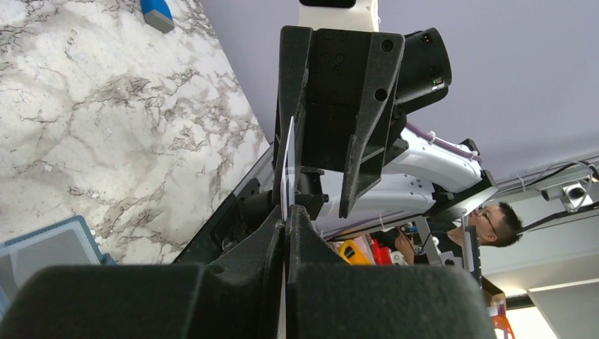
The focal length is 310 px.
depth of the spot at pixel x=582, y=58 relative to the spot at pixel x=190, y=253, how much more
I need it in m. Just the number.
0.211
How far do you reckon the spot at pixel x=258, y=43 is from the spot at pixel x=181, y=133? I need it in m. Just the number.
0.352
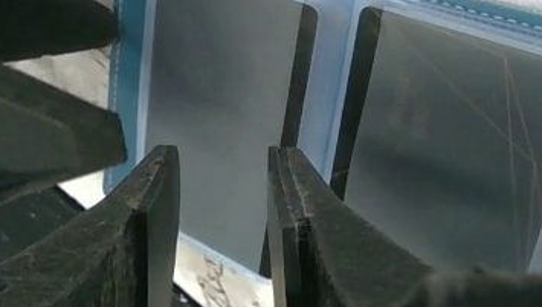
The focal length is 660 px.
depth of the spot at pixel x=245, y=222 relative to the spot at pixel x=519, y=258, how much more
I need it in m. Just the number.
0.048
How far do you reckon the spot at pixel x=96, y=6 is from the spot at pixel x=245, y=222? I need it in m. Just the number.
0.082
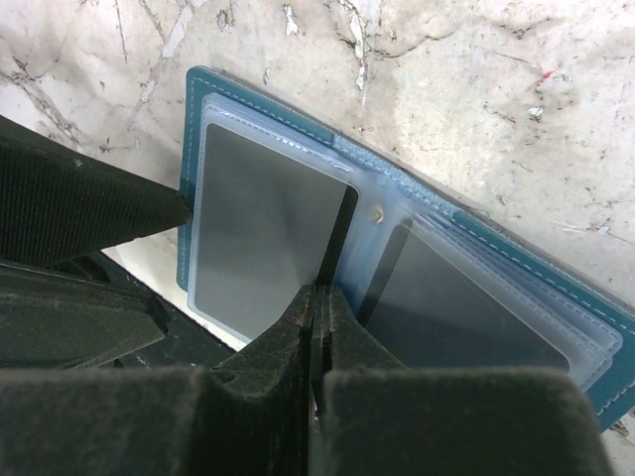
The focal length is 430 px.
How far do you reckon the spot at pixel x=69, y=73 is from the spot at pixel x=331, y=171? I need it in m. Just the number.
0.174
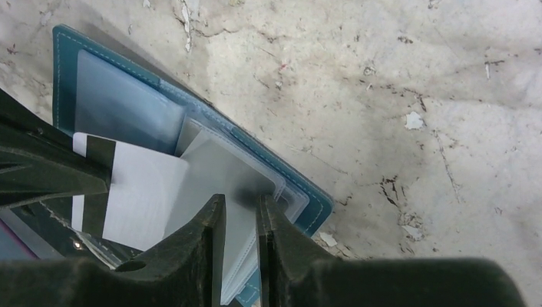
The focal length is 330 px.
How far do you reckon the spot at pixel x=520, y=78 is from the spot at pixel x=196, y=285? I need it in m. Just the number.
0.104
